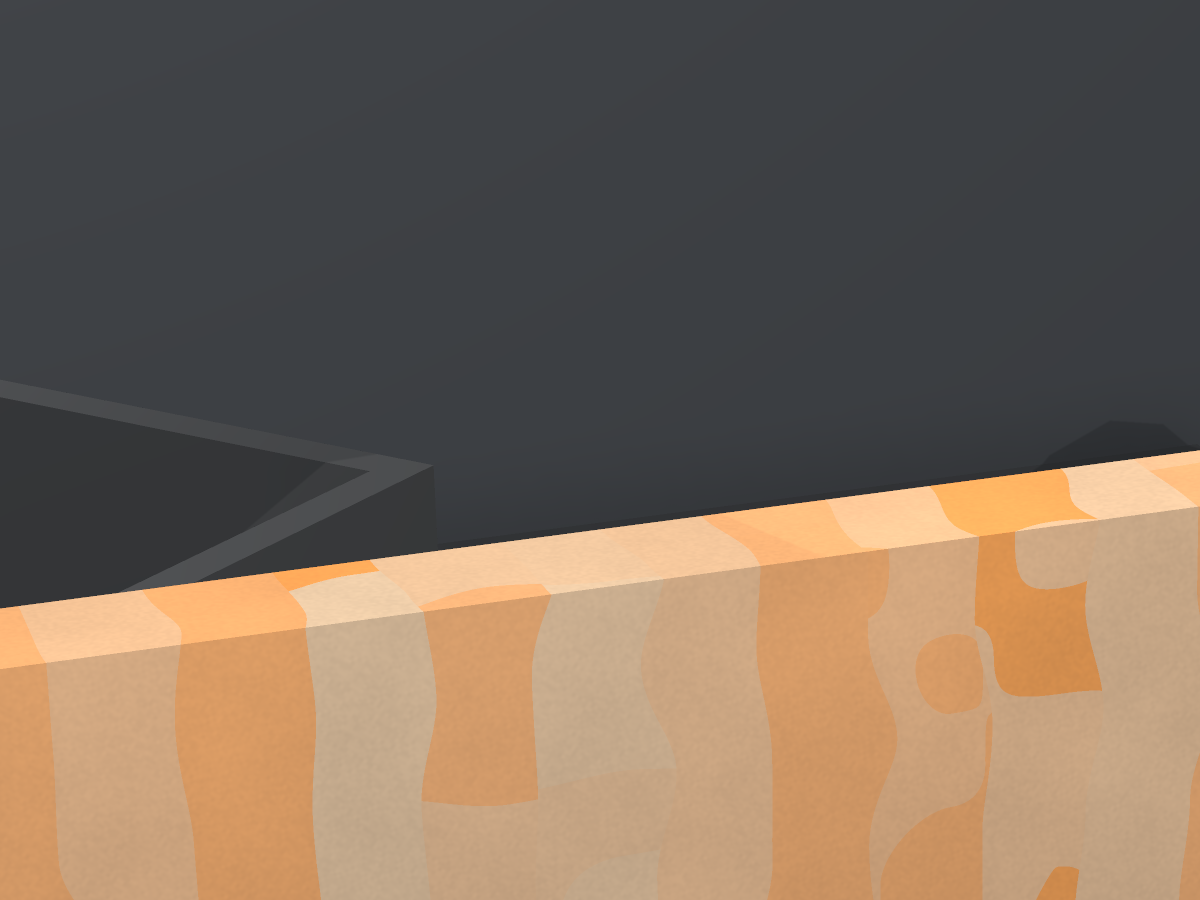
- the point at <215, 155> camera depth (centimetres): 160
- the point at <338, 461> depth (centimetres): 111
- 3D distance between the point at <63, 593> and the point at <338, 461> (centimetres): 12
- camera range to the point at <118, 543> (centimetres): 116
